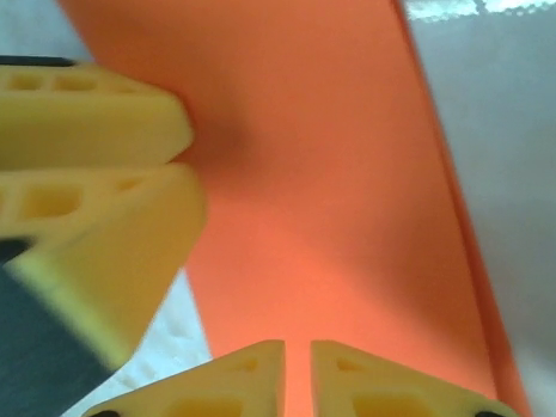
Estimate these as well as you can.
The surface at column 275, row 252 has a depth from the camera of 12.7 centimetres.
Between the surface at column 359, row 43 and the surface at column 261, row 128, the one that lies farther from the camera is the surface at column 261, row 128.
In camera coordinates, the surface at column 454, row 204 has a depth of 8.9 centimetres.
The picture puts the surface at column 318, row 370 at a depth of 7.7 centimetres.
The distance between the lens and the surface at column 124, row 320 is 8.1 centimetres.
